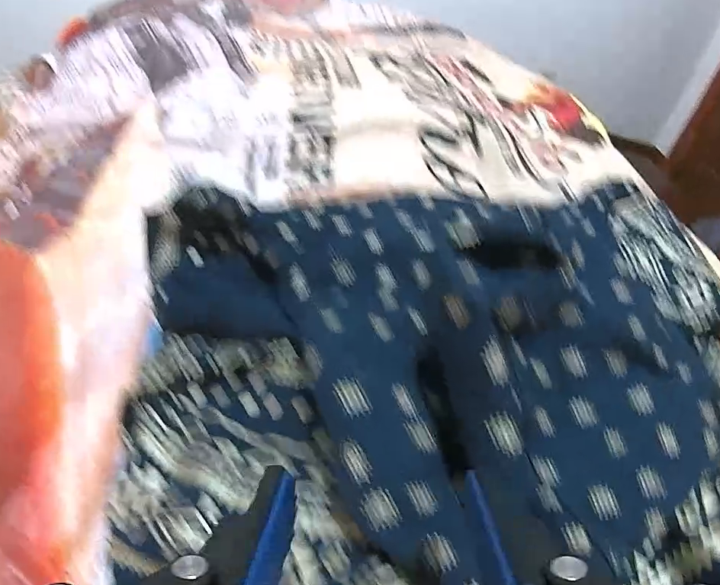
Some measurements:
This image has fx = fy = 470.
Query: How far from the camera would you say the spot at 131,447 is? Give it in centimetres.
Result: 24.7
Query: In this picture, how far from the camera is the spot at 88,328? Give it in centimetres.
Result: 28.8
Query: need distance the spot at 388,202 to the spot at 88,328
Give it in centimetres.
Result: 23.5
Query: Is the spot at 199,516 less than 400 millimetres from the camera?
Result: yes
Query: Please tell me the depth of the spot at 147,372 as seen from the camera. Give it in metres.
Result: 0.278
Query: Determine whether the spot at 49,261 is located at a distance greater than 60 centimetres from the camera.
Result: no
